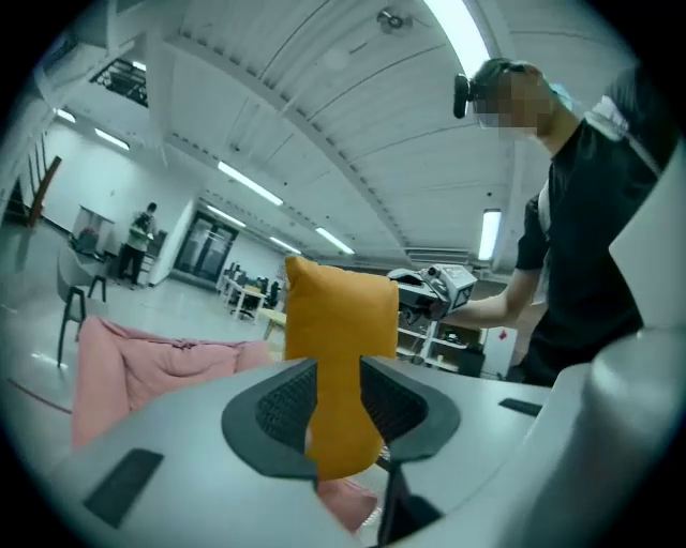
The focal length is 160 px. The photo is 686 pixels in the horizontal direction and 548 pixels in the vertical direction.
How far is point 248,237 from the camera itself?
16.072 ft

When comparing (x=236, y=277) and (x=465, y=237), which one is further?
(x=236, y=277)

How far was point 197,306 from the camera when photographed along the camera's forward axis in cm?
298.1

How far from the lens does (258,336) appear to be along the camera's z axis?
304.5 centimetres

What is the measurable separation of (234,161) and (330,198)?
6.633ft

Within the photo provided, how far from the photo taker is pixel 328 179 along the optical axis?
2.411 m

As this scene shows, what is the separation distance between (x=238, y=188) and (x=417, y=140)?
3.853m

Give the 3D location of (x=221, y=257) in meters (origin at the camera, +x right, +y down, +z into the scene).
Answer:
(-4.087, -0.618, 4.793)

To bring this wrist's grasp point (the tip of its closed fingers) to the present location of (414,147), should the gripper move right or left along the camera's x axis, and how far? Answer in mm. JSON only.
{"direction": "right", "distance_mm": 815}

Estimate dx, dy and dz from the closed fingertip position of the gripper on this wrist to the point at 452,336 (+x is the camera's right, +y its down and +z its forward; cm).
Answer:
(216.8, 114.2, 256.6)

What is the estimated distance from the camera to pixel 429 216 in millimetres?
2504

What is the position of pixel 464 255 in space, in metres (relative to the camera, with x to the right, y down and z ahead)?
(2.561, -0.419, 2.868)

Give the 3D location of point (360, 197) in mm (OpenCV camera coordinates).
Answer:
(302, -1199, 2329)

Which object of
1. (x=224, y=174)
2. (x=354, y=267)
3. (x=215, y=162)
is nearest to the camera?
(x=215, y=162)

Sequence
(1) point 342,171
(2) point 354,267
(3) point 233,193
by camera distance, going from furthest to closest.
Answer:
1. (2) point 354,267
2. (3) point 233,193
3. (1) point 342,171

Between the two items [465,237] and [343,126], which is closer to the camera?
[343,126]

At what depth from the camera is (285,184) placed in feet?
9.256

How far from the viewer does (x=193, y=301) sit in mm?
3128

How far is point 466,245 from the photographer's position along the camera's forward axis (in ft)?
9.192

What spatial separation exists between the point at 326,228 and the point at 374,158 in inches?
101.29

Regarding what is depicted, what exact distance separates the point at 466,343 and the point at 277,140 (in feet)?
15.628

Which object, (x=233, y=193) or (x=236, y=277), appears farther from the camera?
(x=236, y=277)

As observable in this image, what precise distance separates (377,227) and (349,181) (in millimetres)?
1520

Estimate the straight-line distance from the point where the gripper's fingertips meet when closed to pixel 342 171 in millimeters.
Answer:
2322

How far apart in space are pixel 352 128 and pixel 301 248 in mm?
4324

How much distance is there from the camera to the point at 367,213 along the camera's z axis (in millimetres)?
3030

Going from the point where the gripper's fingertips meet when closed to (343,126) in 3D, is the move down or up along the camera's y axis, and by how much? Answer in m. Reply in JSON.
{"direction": "up", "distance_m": 1.754}
